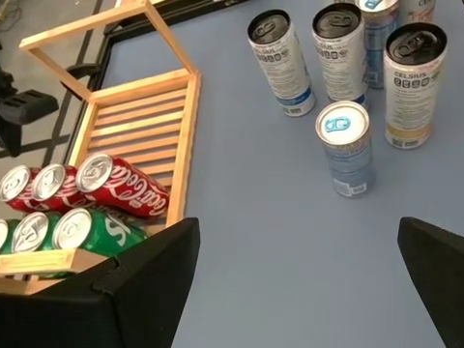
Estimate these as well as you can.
What does the red Coca-Cola can seen at <114, 184> measure across?
[A] 11 centimetres
[B] 6 centimetres
B
How far does the red Coca-Cola can seen at <114, 184> extend at its longest?
[A] 12 centimetres
[B] 26 centimetres
A
Width across the black-topped can seen at <415, 52>, please.
[A] 28 centimetres
[B] 16 centimetres
[C] 5 centimetres
[D] 9 centimetres
C
Which sits closer to the camera, the red Coca-Cola can seen at <114, 184> or the black-topped can seen at <415, 52>, in this frame?
[A] the red Coca-Cola can
[B] the black-topped can
B
For the green can seen at <90, 231> and the red cola can seen at <14, 194>, which is farther from the camera?
[A] the red cola can
[B] the green can
A
